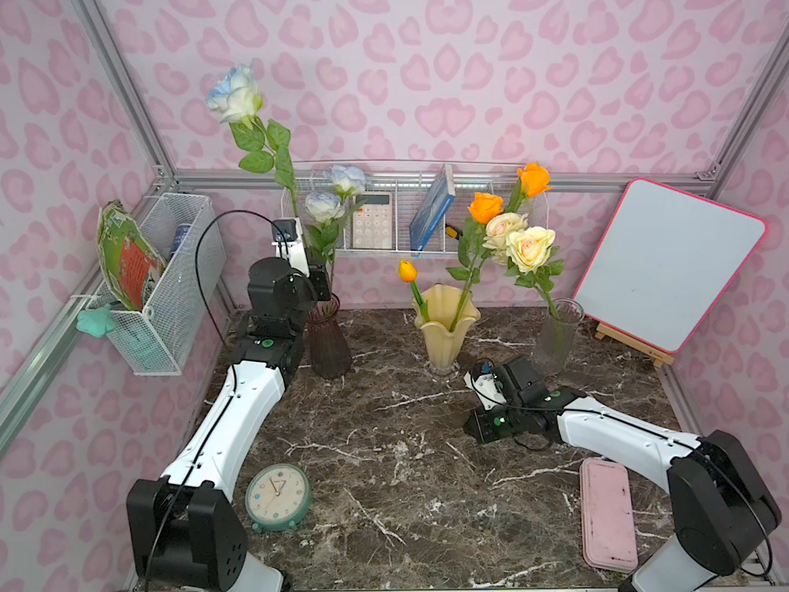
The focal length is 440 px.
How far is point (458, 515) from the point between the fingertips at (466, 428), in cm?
17.0
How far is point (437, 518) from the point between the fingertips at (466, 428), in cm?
18.4
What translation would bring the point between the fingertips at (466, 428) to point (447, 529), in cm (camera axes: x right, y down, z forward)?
-4.3, 18.6, -4.5
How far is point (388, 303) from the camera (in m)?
1.27
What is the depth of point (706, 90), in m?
0.85
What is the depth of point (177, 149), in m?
0.93
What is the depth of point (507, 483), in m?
0.91
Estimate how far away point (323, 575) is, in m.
0.80
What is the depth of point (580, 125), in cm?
90.5
